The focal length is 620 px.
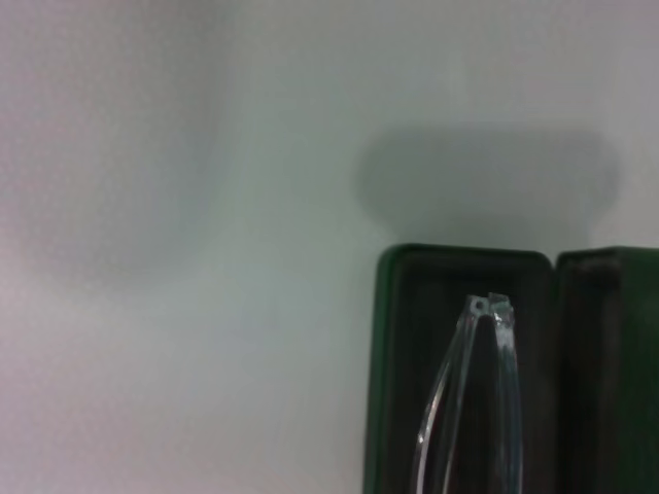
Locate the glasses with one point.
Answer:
(509, 402)

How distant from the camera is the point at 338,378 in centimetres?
22.2

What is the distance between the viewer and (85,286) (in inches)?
7.92

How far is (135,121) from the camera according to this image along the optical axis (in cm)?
20.4

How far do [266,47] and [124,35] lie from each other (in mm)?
45

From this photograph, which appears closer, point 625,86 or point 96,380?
point 96,380

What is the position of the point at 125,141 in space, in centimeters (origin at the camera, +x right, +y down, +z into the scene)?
(-6.8, -3.5, 20.3)

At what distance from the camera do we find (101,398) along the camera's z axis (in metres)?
0.202

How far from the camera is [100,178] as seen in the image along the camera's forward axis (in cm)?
20.1

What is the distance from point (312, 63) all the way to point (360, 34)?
0.069 ft

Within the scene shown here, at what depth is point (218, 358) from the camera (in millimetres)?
212

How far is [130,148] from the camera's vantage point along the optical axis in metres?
0.204

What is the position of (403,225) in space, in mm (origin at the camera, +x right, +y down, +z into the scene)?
(24, -8, 226)

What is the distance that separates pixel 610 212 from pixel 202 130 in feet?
0.529

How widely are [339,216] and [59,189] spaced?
0.091 m

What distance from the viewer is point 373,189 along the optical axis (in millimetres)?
222
